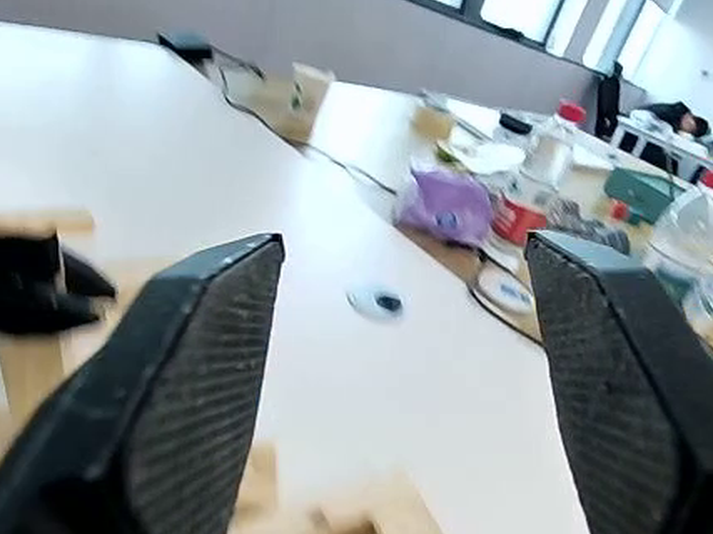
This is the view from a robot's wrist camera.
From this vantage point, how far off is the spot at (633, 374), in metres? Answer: 0.061
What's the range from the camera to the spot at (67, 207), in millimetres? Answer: 471
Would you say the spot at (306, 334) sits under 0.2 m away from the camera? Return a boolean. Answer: False
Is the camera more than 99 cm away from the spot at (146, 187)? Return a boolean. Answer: False
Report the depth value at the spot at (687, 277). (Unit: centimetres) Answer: 51.1
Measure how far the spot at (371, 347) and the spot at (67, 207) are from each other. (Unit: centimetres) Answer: 29.7
